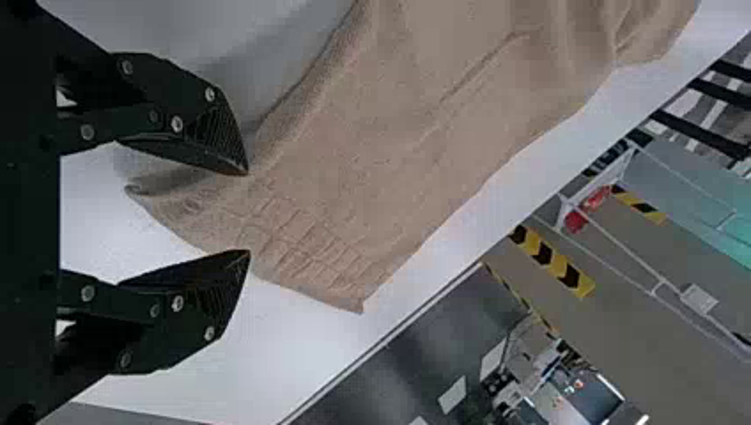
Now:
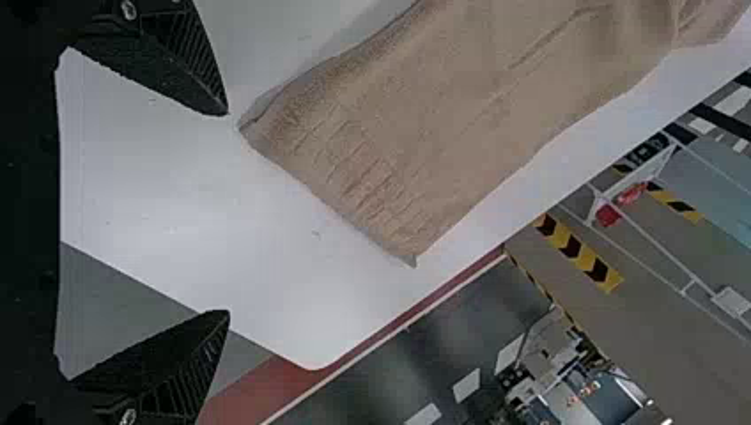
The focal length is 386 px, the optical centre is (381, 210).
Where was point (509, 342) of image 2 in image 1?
[491, 348]
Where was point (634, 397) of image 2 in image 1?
[617, 391]
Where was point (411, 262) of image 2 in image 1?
[357, 309]
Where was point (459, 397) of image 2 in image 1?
[446, 408]
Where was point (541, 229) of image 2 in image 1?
[512, 237]
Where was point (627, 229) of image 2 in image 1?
[595, 233]
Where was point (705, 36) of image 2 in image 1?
[649, 52]
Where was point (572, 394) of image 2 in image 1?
[558, 393]
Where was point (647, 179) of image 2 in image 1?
[611, 183]
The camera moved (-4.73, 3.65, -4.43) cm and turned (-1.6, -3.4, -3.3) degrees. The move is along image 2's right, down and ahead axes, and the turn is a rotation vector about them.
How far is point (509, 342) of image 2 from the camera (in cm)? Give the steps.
In image 1: (491, 348)
Lens distortion: small
Corrected for the turn = (491, 348) rotated by (1.6, 3.4, 3.3) degrees = (507, 345)
Disparity in y = 345 - 342 = 3 px, too small to triangulate
Depth by eye ≈ 602.3 cm
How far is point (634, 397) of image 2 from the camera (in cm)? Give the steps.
In image 1: (617, 391)
Lens distortion: small
Corrected for the turn = (617, 391) rotated by (1.6, 3.4, 3.3) degrees = (635, 399)
Disparity in y = 399 - 397 = 2 px, too small to triangulate
Depth by eye ≈ 878.2 cm
